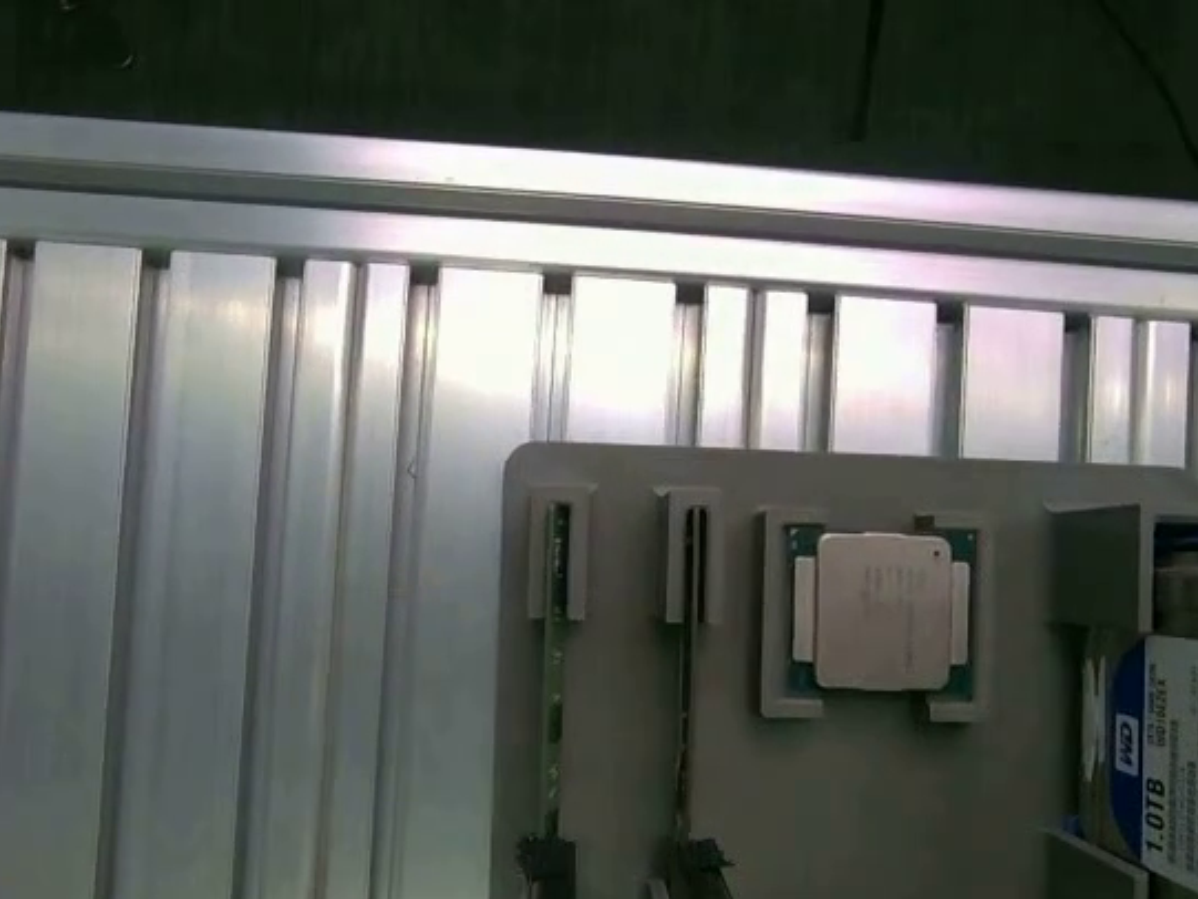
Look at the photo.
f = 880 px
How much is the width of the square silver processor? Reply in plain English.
My estimate is 4 cm.
